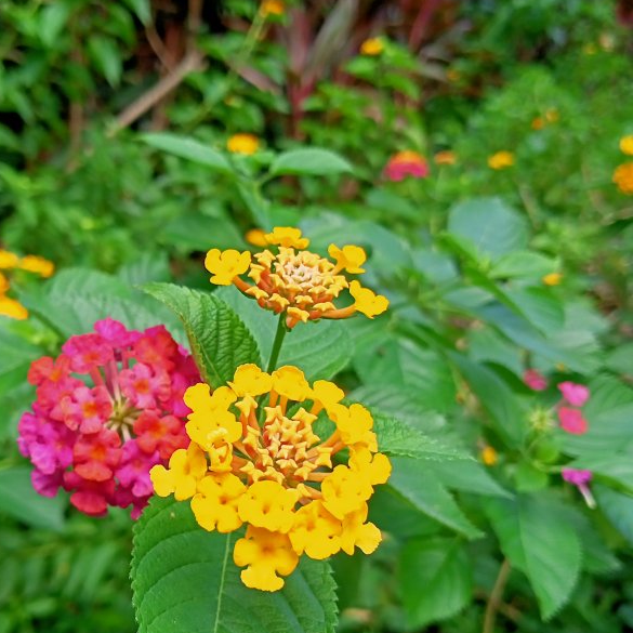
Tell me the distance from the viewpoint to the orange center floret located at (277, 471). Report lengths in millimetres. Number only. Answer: 128
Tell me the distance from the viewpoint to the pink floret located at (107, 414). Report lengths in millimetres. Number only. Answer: 154
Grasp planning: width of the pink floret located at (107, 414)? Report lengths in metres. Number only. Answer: 0.033
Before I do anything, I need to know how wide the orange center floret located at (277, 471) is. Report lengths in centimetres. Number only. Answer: 3.2
